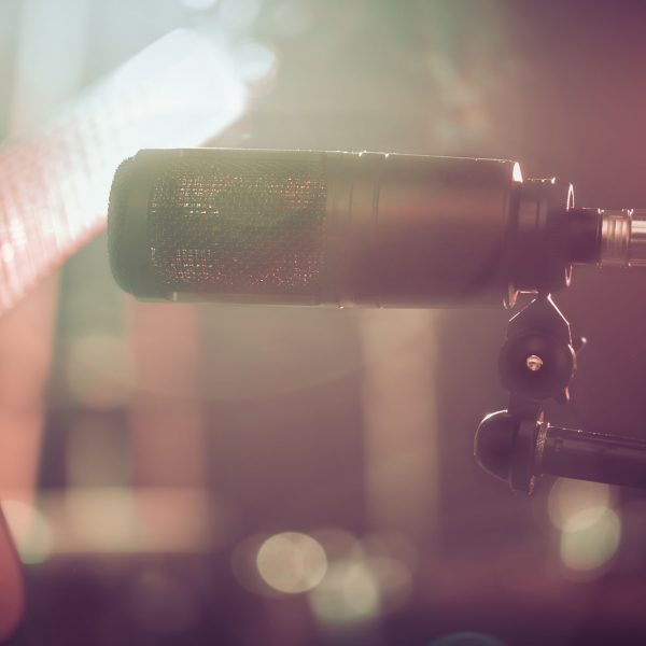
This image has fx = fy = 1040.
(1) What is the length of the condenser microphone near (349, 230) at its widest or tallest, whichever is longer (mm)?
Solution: 184 mm
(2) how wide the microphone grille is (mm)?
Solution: 49 mm
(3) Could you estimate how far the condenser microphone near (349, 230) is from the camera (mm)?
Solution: 354 mm
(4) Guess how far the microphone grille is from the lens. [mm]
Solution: 363 mm
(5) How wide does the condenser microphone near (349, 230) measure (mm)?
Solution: 52 mm
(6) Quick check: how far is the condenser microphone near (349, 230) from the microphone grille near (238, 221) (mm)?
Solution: 40 mm
